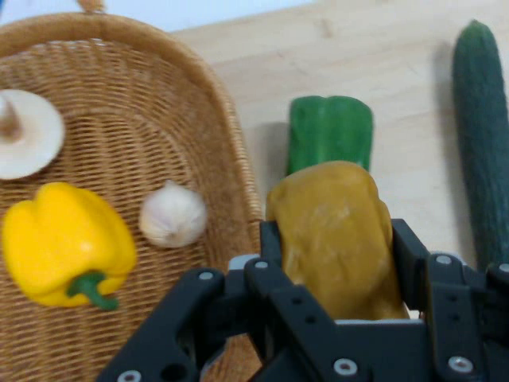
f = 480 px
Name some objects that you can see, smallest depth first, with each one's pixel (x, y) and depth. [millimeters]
1. yellow bell pepper: [336, 230], 180 mm
2. yellow bell pepper: [66, 246], 304 mm
3. garlic bulb: [173, 215], 337 mm
4. green cucumber: [332, 128], 348 mm
5. white mushroom: [33, 130], 376 mm
6. green cucumber: [479, 97], 381 mm
7. wicker basket: [140, 110], 414 mm

